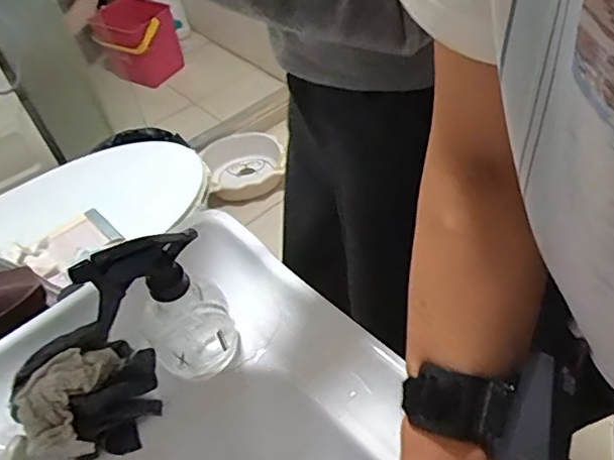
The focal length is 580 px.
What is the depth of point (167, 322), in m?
0.434
